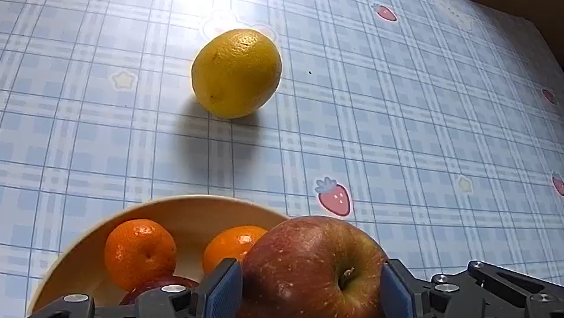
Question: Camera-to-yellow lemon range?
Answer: The yellow lemon appears at a camera distance of 24.2 centimeters.

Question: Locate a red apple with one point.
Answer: (308, 284)

